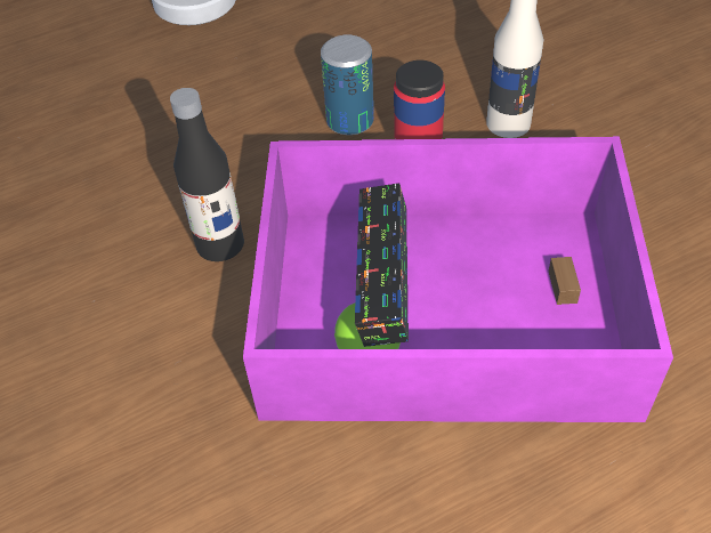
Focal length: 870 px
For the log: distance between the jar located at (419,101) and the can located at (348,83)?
11.0 centimeters
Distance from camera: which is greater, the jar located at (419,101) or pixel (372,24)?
Pixel (372,24)
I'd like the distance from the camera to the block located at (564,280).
98.5 centimeters
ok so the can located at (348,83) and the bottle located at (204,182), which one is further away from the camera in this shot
The can
